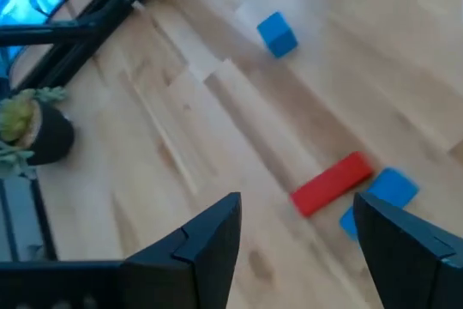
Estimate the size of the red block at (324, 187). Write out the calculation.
True span ≈ 7.5 cm
Edge pixels: (296, 207), (366, 160)
Span in the image = √((366 - 296)² + (207 - 160)²) = 84 px
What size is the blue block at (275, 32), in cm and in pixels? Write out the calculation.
True span ≈ 4.1 cm
Edge pixels: (267, 19), (287, 52)
Span in the image = √((287 - 267)² + (52 - 19)²) = 39 px
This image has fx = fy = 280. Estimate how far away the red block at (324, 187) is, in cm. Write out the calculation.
Distance = focal length × true span / span in the image = 280 × 7.5 / 84 = 25.0 cm
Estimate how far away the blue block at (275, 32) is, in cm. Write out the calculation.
Distance = focal length × true span / span in the image = 280 × 4.1 / 39 = 29.4 cm
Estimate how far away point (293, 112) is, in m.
0.298
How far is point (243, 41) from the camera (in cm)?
34.7
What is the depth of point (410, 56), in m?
0.263
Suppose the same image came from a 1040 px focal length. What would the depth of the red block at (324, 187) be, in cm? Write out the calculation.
Distance = focal length × true span / span in the image = 1040 × 7.5 / 84 = 92.9 cm
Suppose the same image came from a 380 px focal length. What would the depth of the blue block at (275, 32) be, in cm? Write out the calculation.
Distance = focal length × true span / span in the image = 380 × 4.1 / 39 = 39.9 cm
